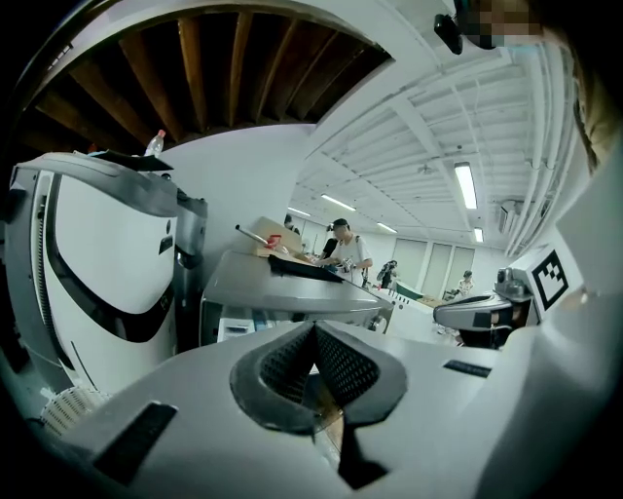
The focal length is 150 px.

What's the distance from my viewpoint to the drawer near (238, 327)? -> Somewhere near 25 cm.
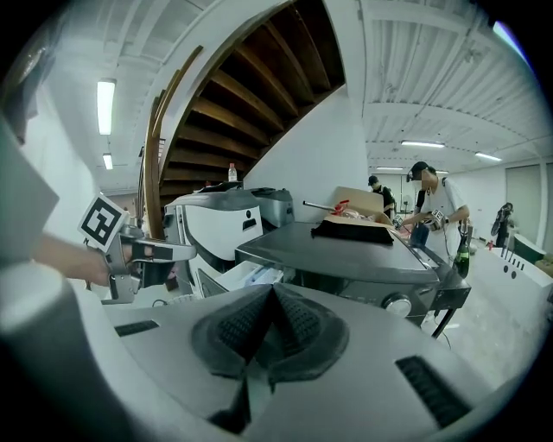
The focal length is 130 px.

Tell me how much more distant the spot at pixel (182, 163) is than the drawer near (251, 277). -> My estimate is 81 cm.
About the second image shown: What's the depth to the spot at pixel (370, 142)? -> About 282 cm from the camera.
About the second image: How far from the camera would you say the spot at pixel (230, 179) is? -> Around 92 cm.
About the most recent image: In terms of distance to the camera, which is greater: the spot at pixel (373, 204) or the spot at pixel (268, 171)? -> I'd go with the spot at pixel (268, 171).
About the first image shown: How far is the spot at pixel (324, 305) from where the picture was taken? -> 35 cm.
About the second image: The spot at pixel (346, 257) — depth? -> It's about 33 cm away.
